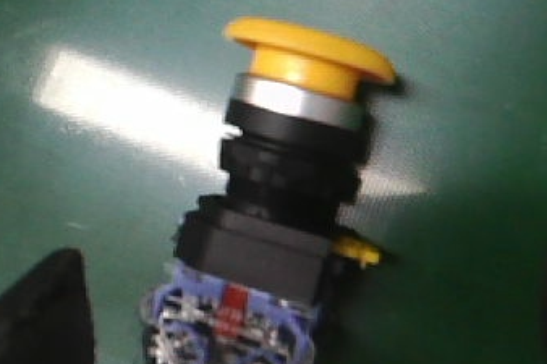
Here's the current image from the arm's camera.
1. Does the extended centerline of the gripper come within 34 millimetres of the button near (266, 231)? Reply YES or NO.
YES
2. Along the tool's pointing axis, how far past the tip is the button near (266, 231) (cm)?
Roughly 4 centimetres.
